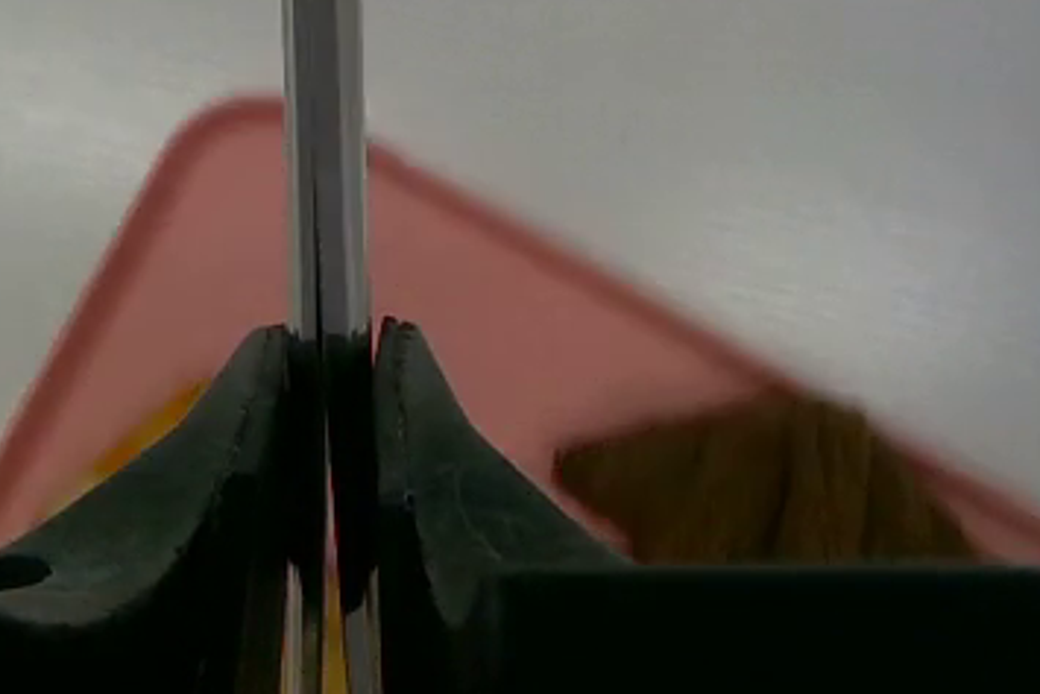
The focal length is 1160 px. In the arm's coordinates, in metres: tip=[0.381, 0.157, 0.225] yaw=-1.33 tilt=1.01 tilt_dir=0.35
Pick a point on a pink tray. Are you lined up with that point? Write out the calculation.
Pink tray: pixel (555, 352)
Going straight down, the gripper lands at: (340, 348)
Offset right in the picture ≈ 0.022 m
Offset up in the picture ≈ -0.002 m
Picture right, in the arm's axes = (cos(yaw), sin(yaw)) = (cos(-1.33), sin(-1.33)) = (0.238, -0.971)
Picture up, in the arm's axes = (-sin(yaw), cos(yaw)) = (0.971, 0.238)
Move = offset right * picture right + offset up * picture up = 0.022 * (0.238, -0.971) + (-0.002) * (0.971, 0.238) = (0.003, -0.022) m
New position = tip + move = (0.381, 0.157) + (0.003, -0.022) = (0.384, 0.135) m
Distance to move = sqrt(0.003^2 + (-0.022)^2) = 0.022 m
Lined up (within 0.02 m)? 0.022 >= 0.02, so no
